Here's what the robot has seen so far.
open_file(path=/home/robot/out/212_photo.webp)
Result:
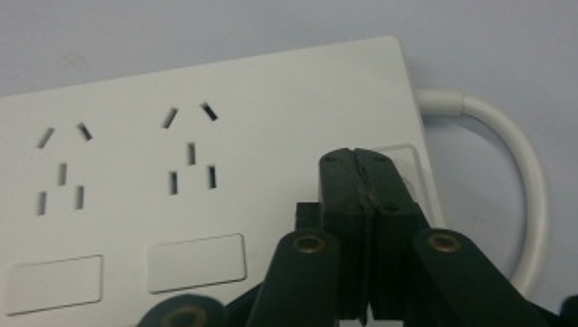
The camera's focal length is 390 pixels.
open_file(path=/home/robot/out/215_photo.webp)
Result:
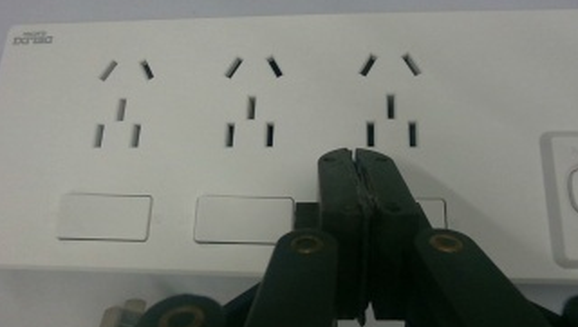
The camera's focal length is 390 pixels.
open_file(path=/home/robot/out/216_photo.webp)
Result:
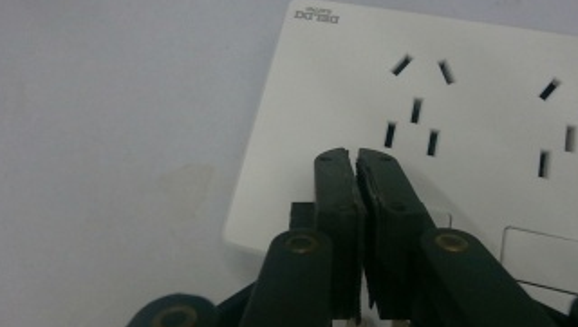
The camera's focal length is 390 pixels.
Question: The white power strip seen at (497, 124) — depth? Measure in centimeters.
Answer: Roughly 11.2 centimeters

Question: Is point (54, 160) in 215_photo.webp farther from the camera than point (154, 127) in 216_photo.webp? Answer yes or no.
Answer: No

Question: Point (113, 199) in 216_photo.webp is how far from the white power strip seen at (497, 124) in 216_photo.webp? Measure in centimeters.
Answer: Roughly 13.8 centimeters

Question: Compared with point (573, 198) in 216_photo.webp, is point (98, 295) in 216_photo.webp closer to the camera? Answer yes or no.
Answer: No

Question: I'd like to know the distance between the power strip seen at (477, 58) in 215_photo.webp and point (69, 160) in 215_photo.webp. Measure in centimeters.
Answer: Roughly 13.5 centimeters

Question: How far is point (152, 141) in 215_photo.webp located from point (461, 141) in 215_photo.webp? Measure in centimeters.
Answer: Roughly 9.7 centimeters

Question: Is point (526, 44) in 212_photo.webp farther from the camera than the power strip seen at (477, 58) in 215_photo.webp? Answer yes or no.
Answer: Yes

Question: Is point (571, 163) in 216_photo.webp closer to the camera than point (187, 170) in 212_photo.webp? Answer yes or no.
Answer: Yes

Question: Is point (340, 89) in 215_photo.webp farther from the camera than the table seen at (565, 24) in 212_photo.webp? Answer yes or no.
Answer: No

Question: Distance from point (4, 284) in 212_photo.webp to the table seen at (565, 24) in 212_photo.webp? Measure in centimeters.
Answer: Roughly 22.8 centimeters

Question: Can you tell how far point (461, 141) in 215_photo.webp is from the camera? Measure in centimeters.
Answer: Roughly 11.4 centimeters

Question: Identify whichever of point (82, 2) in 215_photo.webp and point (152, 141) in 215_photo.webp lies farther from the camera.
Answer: Point (82, 2) in 215_photo.webp

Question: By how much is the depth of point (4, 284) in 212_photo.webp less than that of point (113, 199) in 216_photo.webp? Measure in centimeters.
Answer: 2.7 centimeters

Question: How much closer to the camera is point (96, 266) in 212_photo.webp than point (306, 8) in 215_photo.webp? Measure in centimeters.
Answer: 3.7 centimeters

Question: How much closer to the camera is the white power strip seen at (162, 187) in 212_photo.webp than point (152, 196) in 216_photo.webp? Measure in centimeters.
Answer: 2.1 centimeters

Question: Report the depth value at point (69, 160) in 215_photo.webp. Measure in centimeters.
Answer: Roughly 13.3 centimeters

